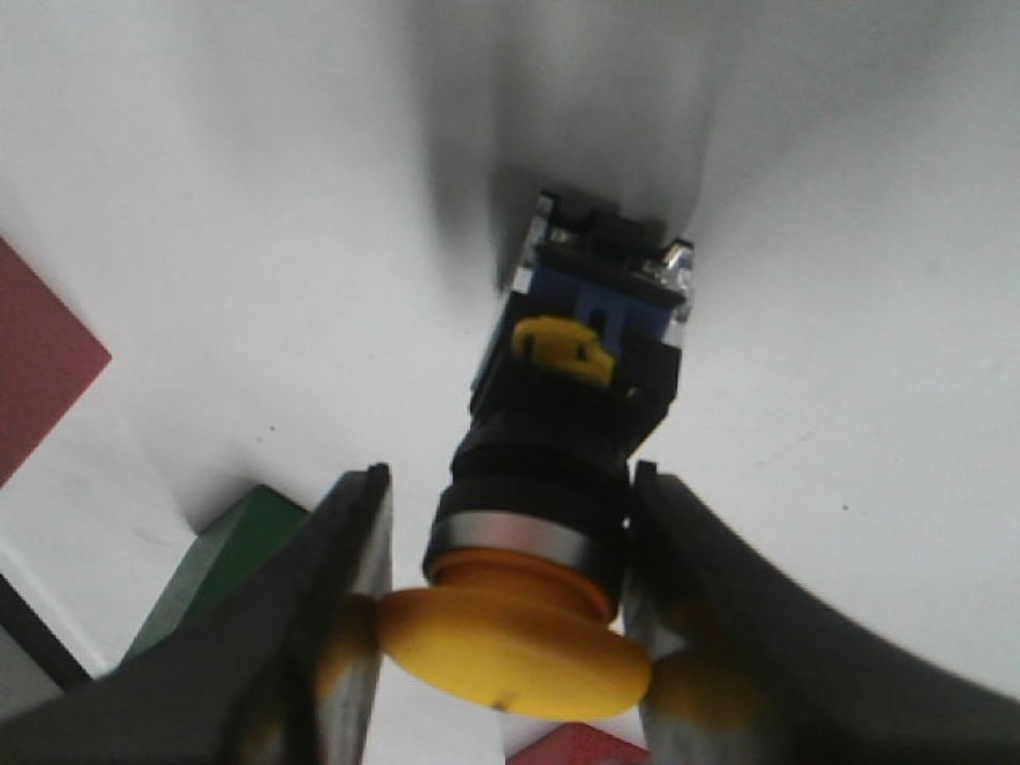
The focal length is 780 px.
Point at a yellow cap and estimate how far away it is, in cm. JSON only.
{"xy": [512, 636], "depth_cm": 9.2}
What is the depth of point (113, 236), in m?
0.18
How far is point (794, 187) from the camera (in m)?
0.13
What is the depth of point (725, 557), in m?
0.09
